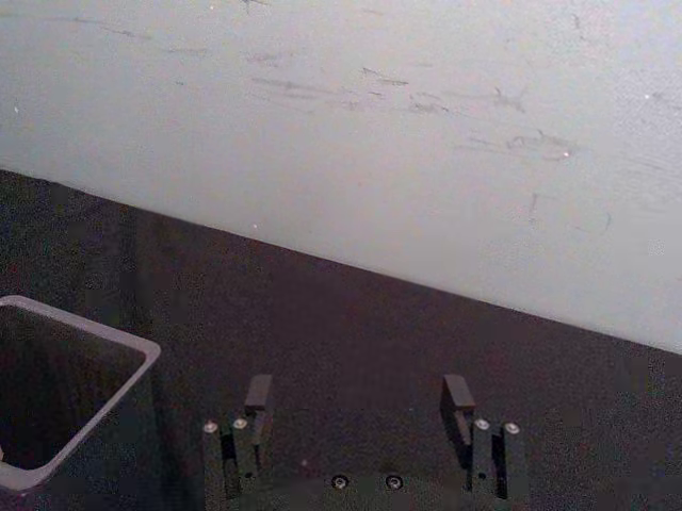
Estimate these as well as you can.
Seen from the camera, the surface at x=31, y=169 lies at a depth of 0.487 m.
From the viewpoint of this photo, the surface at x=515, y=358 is 0.348 m away.
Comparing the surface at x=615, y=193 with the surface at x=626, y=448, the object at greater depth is the surface at x=615, y=193.
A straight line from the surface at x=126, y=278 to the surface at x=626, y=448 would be 0.405 m long.
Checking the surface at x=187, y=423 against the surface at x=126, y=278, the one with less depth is the surface at x=187, y=423.
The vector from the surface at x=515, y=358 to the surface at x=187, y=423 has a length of 0.258 m.
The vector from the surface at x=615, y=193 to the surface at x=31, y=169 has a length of 0.606 m.
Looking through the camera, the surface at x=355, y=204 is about 0.404 m away.
